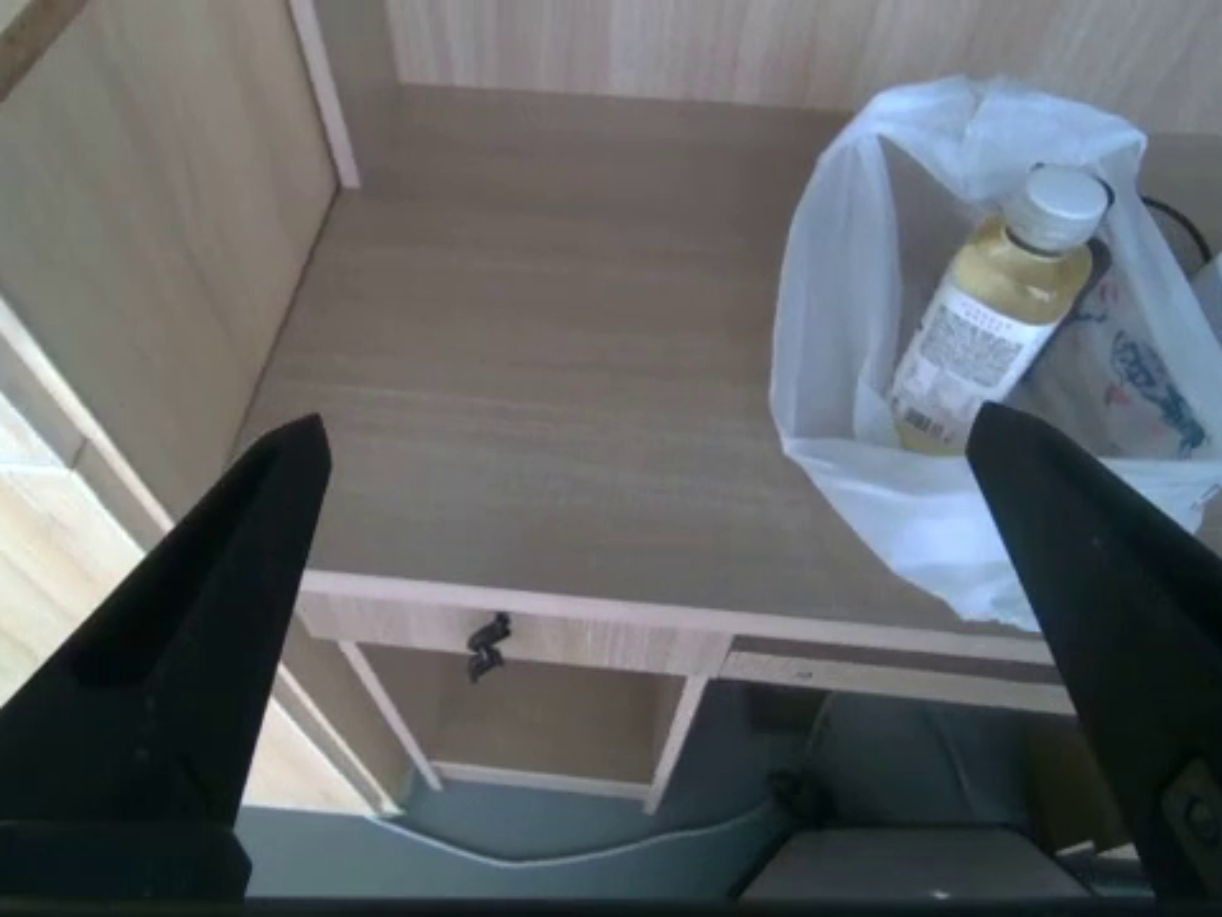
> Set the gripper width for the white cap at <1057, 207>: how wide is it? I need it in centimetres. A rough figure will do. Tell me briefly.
The width of the white cap at <1057, 207> is 4 cm.
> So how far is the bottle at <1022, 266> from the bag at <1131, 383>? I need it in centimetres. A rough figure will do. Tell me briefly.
The bottle at <1022, 266> and the bag at <1131, 383> sit about 13 cm from each other.
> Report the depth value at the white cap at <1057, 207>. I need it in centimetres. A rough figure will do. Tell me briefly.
The white cap at <1057, 207> is at a depth of 37 cm.
